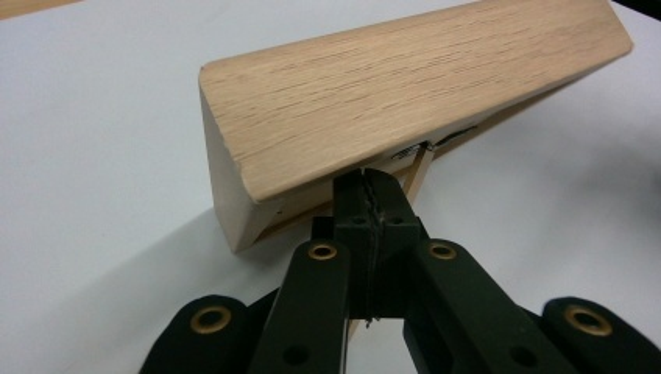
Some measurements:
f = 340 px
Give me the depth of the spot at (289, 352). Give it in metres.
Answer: 0.046 metres
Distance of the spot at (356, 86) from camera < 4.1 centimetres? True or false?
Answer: False
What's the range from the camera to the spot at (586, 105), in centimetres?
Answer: 26.7 centimetres
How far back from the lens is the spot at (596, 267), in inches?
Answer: 7.2 inches
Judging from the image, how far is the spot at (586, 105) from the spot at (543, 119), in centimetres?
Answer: 5.0 centimetres
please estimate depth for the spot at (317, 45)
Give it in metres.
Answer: 0.072 metres
